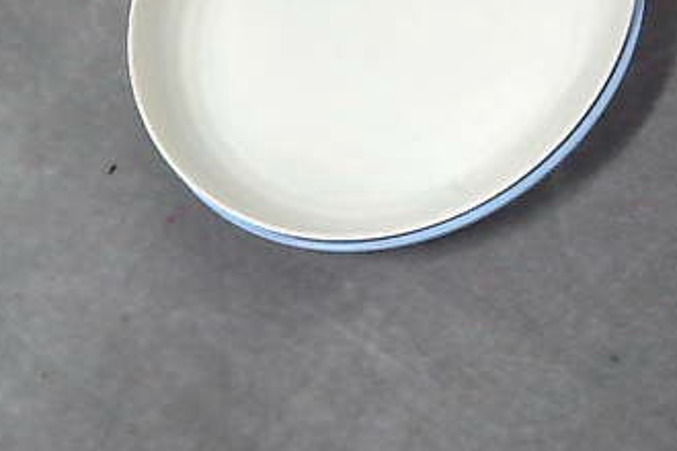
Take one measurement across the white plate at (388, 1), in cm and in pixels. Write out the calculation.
True span ≈ 20.5 cm
Edges: (130, 22), (636, 22)
Apparent span = 636 − 130 = 506 px
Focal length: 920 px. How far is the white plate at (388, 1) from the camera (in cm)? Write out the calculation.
Depth = focal length × true span ÷ apparent span = 920 × 20.5 ÷ 506 = 37.3 cm
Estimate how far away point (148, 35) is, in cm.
40.4
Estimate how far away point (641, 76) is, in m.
0.348
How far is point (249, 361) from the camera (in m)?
0.369
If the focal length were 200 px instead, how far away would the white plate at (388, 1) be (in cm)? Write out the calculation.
Depth = focal length × true span ÷ apparent span = 200 × 20.5 ÷ 506 = 8.1 cm
